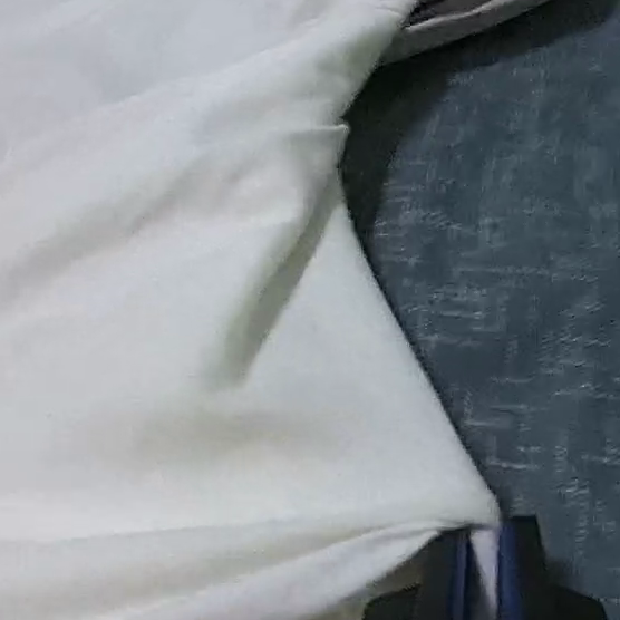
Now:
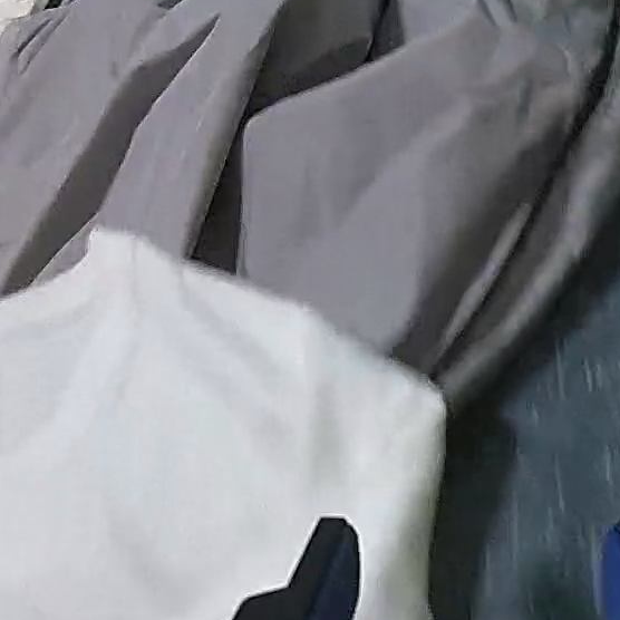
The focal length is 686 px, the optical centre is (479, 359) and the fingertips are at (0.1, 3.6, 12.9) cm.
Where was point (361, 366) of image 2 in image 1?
out of view
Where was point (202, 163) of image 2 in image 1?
out of view
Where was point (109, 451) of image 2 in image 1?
[108, 25]
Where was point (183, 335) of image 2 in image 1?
out of view
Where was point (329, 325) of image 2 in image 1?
out of view
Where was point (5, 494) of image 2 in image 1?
out of view
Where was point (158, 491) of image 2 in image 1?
[149, 40]
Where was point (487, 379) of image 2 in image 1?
[440, 42]
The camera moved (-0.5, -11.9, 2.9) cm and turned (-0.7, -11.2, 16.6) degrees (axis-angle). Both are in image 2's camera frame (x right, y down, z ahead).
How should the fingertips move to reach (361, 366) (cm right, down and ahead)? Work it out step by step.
Same point in image 1: out of view, so can't triangulate
Estimated depth ≈ 18.6 cm
Right of the camera = (x - centre x) * depth / focal length = (361 - 479) * 18.6 / 686 = -3.2 cm
Down from the camera = (y - centre y) * depth / focal length = (366 - 359) * 18.6 / 686 = 0.2 cm
From the fingertips = (right, down, depth) - fingertips = (-3.2, 0.2, 18.6) - (0.1, 3.6, 12.9) = (-3.3, -3.4, 5.7) cm
Would the fingertips close on that exact spot? no
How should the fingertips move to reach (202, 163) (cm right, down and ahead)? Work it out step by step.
Same point in image 1: out of view, so can't triangulate
Estimated depth ≈ 21.3 cm
Right of the camera ≈ -9.4 cm
Down from the camera ≈ -6.7 cm
From the fingertips = (right, down, depth) - fingertips = (-9.4, -6.7, 21.3) - (0.1, 3.6, 12.9) = (-9.5, -10.3, 8.4) cm
Would the fingertips close on that exact spot? no
